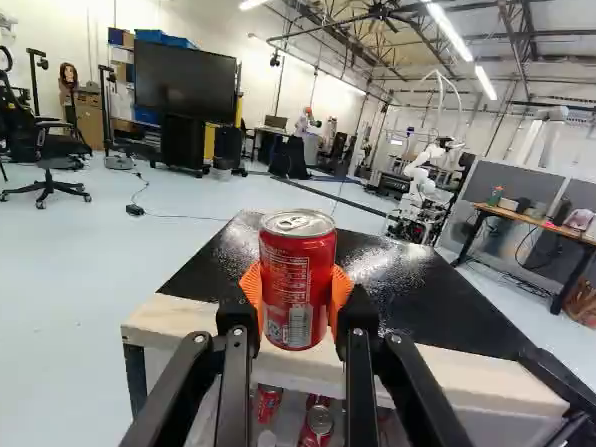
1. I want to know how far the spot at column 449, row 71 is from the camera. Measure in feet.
21.5
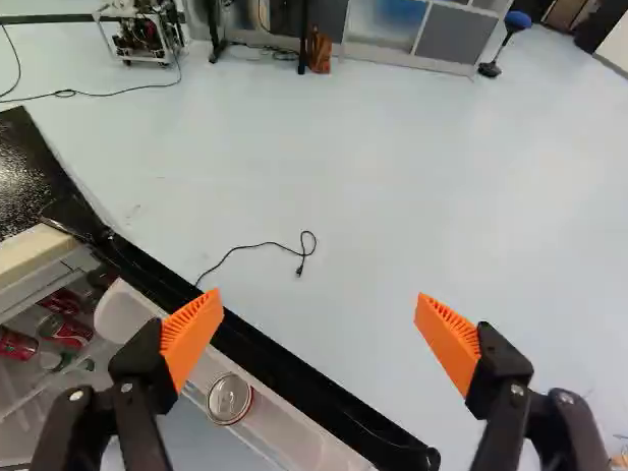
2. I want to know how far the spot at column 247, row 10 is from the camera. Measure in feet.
8.8
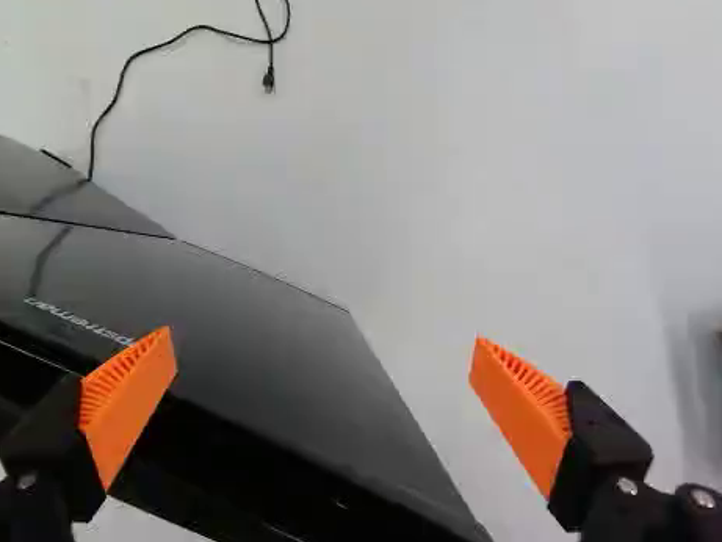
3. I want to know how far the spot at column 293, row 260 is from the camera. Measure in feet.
3.1
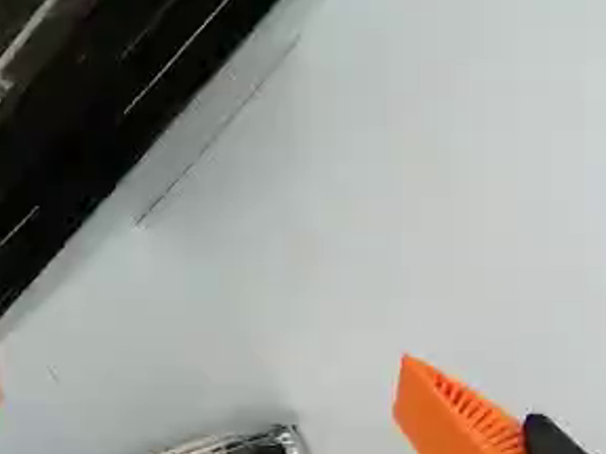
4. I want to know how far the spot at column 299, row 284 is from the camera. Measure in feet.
3.2
